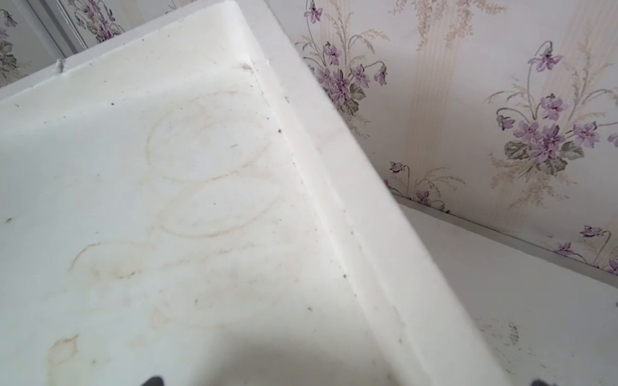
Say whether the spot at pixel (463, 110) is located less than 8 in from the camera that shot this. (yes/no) No.
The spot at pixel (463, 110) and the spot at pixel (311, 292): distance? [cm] About 32.2 cm.
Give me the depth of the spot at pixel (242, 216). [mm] About 129 mm.
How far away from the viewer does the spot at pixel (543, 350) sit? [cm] About 29.3 cm.
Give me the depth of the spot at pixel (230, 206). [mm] About 133 mm.
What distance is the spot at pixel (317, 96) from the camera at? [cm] About 12.2 cm.
